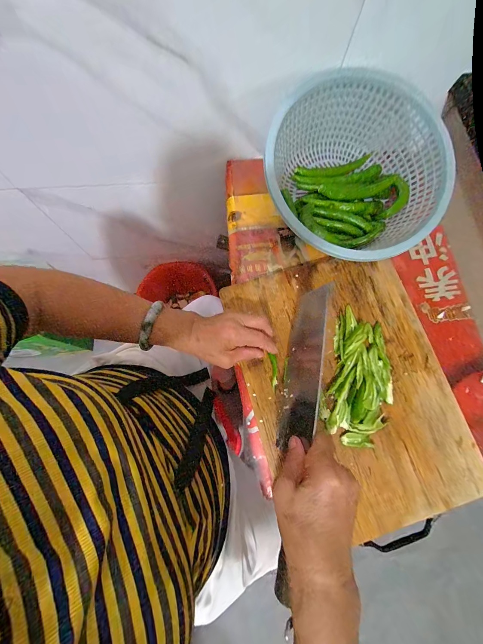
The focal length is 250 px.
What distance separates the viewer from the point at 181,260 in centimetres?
85.9

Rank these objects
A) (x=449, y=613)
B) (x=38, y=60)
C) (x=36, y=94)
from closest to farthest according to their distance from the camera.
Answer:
(x=38, y=60) → (x=36, y=94) → (x=449, y=613)

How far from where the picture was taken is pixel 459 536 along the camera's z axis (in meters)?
1.075

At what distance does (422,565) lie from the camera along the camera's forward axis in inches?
39.58

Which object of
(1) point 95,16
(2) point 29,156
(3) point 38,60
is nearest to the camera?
(1) point 95,16

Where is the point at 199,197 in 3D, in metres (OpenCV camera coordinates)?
(-0.098, -0.289, 0.586)

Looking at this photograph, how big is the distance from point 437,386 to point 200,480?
0.367 metres

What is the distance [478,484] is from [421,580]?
1040 mm

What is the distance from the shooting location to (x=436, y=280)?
0.446 meters

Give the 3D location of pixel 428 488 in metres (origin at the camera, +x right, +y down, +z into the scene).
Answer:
(0.260, 0.231, 0.352)

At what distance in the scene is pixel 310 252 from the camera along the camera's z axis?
1.502 ft

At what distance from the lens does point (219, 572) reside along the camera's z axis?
37.9 cm

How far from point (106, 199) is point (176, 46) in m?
0.343

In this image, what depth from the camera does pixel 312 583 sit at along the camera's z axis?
0.620 ft

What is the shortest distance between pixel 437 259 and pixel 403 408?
0.914ft

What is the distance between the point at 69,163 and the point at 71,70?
178 millimetres

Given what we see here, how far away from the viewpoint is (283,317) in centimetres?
40.6

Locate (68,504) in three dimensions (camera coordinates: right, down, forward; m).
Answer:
(-0.123, 0.129, 0.180)

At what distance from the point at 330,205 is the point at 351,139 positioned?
0.425 ft

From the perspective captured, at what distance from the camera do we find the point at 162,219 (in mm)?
642

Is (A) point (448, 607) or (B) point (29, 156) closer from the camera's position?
(B) point (29, 156)

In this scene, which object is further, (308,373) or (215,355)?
(308,373)

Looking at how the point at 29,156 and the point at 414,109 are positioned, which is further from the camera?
the point at 29,156
